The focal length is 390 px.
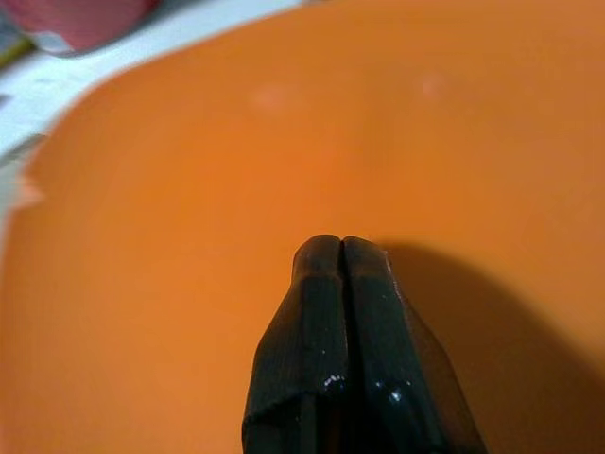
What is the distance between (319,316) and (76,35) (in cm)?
27.4

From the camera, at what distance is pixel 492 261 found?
9.3 cm

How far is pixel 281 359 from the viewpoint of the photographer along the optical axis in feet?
0.201

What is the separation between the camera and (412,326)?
0.211 feet

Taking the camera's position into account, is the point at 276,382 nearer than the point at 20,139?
Yes

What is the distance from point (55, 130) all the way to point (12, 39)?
139 mm

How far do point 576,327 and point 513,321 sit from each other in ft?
0.040

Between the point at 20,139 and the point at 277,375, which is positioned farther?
the point at 20,139

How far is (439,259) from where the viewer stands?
3.82 inches

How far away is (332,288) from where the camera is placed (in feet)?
0.230

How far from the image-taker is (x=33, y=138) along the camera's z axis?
22.4 cm

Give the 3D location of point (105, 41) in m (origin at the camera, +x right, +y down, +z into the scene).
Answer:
(-0.134, -0.123, 0.255)

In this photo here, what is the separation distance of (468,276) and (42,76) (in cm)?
31.4

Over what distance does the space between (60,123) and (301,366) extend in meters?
0.197

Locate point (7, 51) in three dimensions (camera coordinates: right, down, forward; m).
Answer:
(-0.213, -0.124, 0.272)

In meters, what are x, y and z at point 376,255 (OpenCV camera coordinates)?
(0.015, 0.007, 0.081)

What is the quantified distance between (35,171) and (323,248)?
0.520ft

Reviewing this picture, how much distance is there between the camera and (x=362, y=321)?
0.206 feet

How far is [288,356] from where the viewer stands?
6.1 cm

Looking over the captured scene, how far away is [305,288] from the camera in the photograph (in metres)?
0.071
